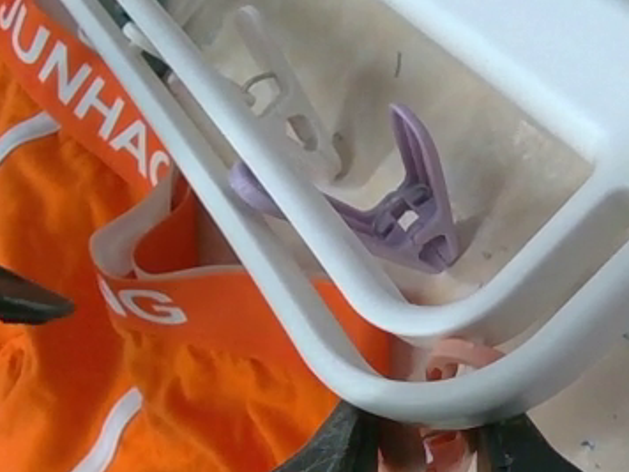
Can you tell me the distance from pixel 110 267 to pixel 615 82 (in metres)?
0.176

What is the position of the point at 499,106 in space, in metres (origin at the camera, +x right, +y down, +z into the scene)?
(0.051, -0.035, 0.207)

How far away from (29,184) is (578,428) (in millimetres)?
225

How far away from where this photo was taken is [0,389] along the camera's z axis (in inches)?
12.36

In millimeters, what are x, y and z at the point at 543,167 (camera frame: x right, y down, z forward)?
(60, -18, 196)

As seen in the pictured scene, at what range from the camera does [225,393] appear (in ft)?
0.816

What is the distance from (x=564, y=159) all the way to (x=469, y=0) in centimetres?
6.8

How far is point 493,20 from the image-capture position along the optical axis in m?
0.134

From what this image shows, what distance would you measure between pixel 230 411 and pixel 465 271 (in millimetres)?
91

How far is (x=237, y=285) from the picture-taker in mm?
224

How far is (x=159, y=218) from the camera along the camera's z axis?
266mm

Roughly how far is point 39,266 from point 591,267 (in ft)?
0.775

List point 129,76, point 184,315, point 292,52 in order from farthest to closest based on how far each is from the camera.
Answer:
point 292,52 → point 184,315 → point 129,76

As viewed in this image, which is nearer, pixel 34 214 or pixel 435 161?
pixel 435 161

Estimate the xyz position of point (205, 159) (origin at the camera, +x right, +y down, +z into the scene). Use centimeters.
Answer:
(-2.1, -1.5, 16.2)

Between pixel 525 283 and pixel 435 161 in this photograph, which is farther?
pixel 435 161

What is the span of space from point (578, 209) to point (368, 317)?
0.038 metres

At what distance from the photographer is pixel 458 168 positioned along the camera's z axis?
0.214 m

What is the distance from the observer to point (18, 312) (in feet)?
0.655

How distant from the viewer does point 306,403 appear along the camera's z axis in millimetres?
229

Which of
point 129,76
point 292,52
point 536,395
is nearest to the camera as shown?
point 536,395

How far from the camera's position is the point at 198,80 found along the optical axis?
0.558 ft
